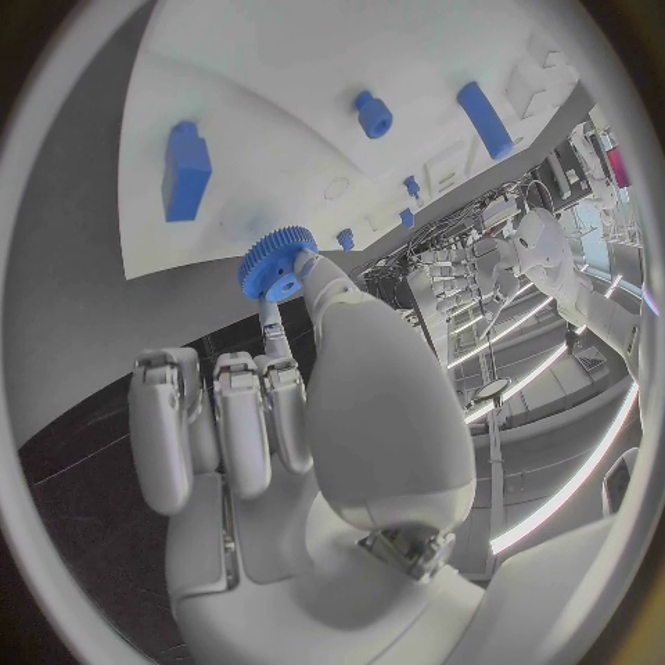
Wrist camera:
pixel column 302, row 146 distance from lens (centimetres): 8.6
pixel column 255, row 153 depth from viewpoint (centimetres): 7.5
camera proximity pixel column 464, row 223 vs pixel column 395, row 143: pixel column 395, row 143
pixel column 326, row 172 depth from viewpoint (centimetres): 11.6
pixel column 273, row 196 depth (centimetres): 11.3
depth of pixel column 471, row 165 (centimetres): 17.1
